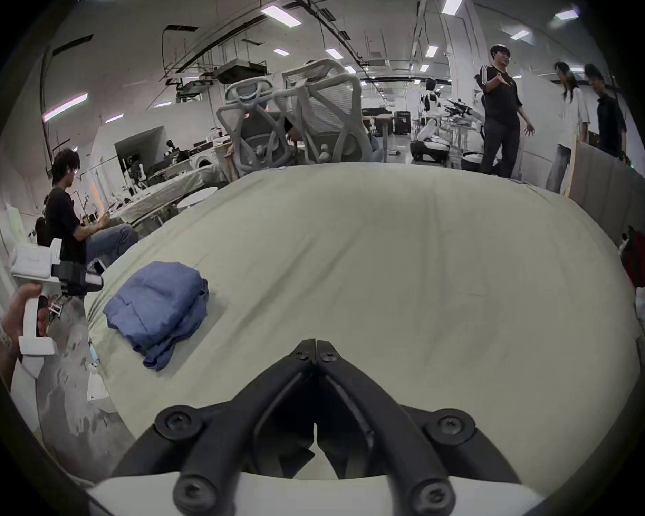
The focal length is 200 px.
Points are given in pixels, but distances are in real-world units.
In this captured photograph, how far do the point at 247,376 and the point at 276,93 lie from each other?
120.7 cm

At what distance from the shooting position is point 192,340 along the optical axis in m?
0.211

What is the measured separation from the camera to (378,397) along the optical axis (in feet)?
0.203

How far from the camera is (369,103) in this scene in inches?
221.66

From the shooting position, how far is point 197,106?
4645 millimetres

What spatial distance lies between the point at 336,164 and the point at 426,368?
97.2 cm

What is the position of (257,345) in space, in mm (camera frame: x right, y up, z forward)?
(-74, -101, 204)

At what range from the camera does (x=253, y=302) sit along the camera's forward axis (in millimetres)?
259

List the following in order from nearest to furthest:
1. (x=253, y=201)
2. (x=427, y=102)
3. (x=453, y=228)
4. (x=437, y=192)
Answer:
(x=453, y=228) < (x=437, y=192) < (x=253, y=201) < (x=427, y=102)

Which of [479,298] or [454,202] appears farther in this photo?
[454,202]

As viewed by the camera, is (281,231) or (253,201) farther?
(253,201)

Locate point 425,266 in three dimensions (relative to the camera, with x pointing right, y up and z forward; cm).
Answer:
(15.5, -1.3, 27.0)

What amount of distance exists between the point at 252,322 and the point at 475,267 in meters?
0.338

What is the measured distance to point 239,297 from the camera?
270mm

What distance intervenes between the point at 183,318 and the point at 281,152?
1509mm

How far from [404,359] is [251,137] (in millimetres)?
1568

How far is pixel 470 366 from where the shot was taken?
143 mm

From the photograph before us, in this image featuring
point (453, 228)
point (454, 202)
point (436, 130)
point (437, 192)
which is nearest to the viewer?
point (453, 228)

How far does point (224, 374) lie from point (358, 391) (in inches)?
7.11

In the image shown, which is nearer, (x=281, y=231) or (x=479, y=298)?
(x=479, y=298)

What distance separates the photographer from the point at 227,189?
2.890 feet

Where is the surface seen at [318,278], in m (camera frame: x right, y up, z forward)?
(-0.005, -0.030, 0.283)

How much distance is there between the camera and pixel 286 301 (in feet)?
0.835
